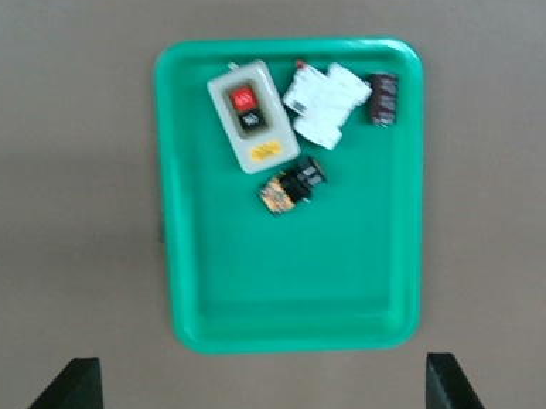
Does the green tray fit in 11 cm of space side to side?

no

